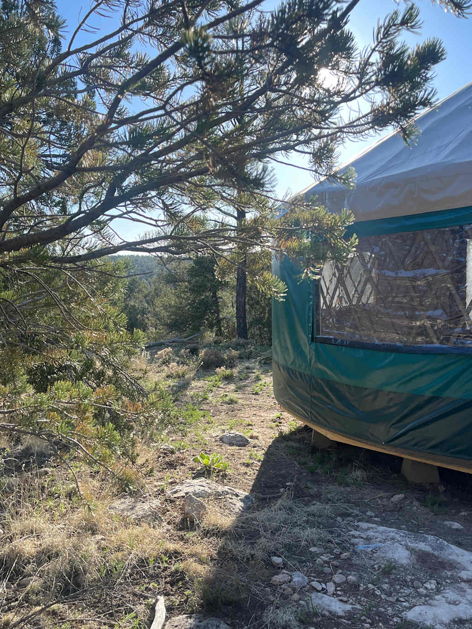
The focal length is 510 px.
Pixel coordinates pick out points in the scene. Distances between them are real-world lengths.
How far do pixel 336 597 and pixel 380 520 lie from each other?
2.99 ft

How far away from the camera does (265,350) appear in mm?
10646

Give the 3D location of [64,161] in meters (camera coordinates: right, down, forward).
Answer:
(-0.69, -0.61, 2.08)

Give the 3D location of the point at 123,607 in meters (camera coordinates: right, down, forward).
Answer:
(-0.52, 1.34, 2.25)

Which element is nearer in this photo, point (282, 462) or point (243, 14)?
point (243, 14)

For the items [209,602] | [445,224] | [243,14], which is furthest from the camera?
[445,224]

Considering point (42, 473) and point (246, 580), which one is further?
point (42, 473)

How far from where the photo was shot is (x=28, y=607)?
7.36 feet

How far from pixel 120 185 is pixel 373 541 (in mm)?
2401

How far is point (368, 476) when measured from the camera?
3.91 meters

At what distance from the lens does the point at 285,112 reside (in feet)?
5.55

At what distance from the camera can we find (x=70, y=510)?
10.1ft

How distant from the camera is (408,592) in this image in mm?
2348

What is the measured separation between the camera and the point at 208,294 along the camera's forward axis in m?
17.6

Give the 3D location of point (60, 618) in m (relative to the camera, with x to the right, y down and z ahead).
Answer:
(-0.77, 1.33, 2.16)

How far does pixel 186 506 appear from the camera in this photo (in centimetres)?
307

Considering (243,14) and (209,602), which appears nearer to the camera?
(243,14)

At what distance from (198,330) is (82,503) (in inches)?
576

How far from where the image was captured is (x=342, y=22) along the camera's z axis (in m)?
1.42

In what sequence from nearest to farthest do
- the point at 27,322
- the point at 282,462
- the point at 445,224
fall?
the point at 27,322, the point at 445,224, the point at 282,462

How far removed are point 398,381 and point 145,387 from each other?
1.94 metres

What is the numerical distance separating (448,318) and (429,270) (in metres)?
0.37

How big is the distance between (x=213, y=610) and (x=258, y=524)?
0.82m
